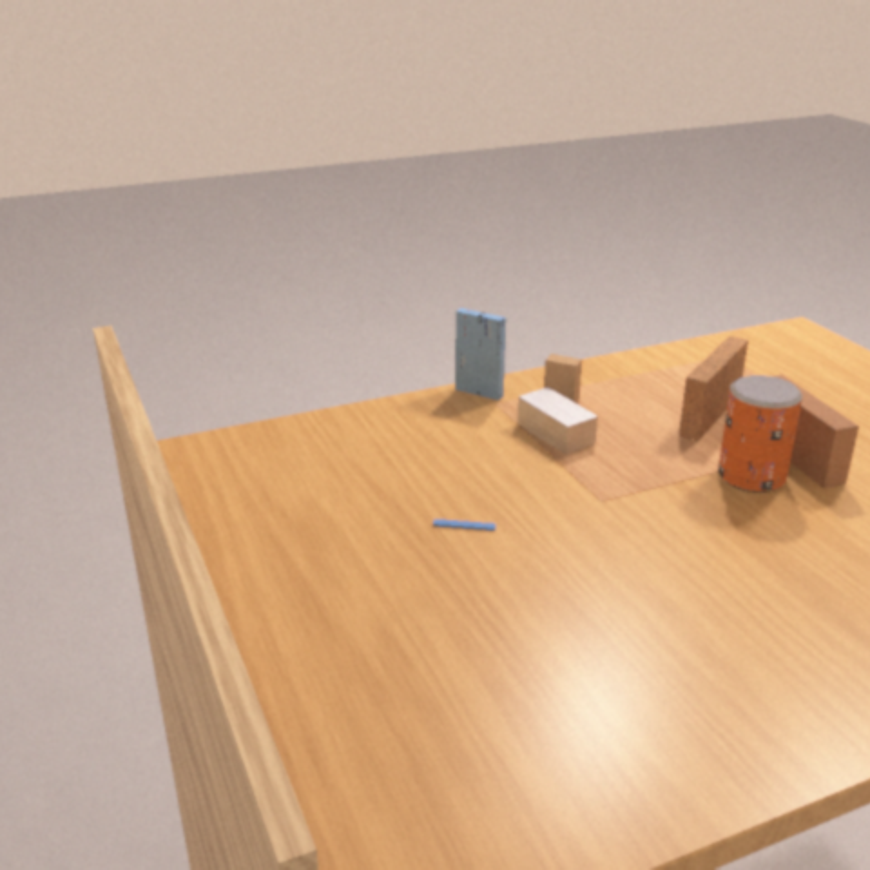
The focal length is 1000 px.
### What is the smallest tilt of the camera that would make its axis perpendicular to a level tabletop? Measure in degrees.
61 deg

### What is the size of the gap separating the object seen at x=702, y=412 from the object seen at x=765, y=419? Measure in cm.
5.4cm

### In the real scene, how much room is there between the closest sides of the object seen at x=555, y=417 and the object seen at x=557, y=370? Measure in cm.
1.3cm

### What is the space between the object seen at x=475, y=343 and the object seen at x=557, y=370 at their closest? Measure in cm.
5.7cm

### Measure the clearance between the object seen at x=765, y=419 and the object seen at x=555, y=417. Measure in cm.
14.3cm

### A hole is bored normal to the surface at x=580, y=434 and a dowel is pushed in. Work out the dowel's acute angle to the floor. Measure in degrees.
1 deg

